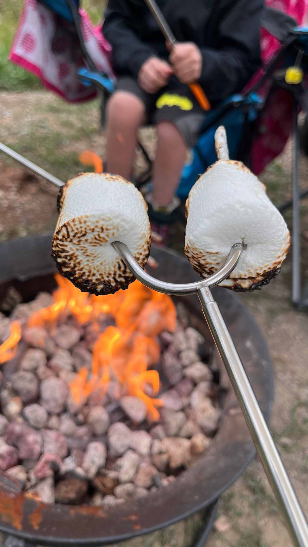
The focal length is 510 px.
Measured from the camera, the lava rock at x=94, y=458 is 27.4 in away.
The lava rock at x=94, y=458 measures 1.2 in across.
The actual length of the lava rock at x=94, y=458 is close to 2.0 in.
In reality, the chair metal leg at x=295, y=218 is 0.6 in wide.
Taking depth into account, the gray shorts at x=169, y=106 and the chair metal leg at x=295, y=218 are 14.2 in apart.
